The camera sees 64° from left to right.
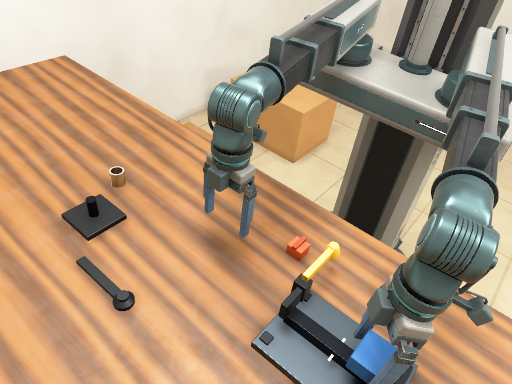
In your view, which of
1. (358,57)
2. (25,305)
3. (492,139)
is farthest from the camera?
(358,57)

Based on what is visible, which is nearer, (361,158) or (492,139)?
(492,139)

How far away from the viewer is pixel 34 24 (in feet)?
5.681

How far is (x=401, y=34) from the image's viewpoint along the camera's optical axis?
3.793ft

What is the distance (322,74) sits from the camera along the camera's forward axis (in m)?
1.082

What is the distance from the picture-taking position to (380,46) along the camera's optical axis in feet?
3.973

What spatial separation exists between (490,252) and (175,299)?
49.0 cm

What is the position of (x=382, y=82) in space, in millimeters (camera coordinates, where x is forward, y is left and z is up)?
(1016, -316, 273)

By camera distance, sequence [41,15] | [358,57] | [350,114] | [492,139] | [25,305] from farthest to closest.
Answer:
[350,114]
[41,15]
[358,57]
[25,305]
[492,139]

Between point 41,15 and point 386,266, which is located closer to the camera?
point 386,266

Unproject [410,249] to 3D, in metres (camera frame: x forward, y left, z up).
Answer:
(2.041, -0.775, -0.288)

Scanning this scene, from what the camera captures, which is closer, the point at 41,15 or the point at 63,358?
the point at 63,358

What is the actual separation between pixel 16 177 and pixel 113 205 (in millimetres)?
243

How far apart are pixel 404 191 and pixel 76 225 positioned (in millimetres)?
1027

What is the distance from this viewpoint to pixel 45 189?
2.861 ft

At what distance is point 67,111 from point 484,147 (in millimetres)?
1019

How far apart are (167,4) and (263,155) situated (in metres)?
1.002

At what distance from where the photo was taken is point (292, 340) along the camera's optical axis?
64.9 cm

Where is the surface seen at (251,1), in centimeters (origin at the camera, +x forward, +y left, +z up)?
(272.4, 3.0, 127.5)

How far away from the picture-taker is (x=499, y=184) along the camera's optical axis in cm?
255.4

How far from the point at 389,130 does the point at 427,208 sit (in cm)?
118.1

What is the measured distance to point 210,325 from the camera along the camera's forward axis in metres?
0.670

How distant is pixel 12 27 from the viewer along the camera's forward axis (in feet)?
5.482
